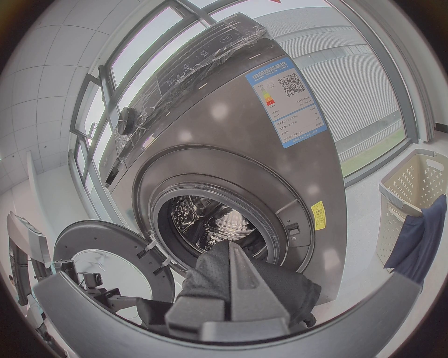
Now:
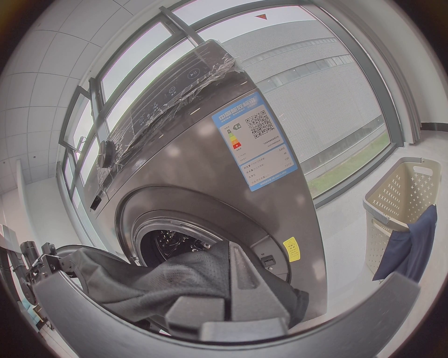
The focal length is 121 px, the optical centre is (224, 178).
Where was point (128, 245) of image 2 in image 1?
[144, 219]
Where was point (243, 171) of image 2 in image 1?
[276, 128]
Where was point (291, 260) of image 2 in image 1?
[316, 228]
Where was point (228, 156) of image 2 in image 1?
[261, 112]
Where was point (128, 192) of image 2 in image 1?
[150, 156]
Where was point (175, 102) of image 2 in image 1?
[208, 62]
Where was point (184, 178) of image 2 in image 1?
[214, 135]
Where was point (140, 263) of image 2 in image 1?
[155, 238]
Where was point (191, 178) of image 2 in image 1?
[222, 135]
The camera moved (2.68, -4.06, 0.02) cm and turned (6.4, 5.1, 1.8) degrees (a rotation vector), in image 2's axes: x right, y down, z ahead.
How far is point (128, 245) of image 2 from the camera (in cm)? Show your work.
In image 1: (144, 219)
Lens distortion: too large to triangulate
Depth ~ 26.8 cm
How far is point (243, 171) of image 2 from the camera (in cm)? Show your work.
In image 1: (276, 128)
Lens distortion: too large to triangulate
Depth ~ 14.9 cm
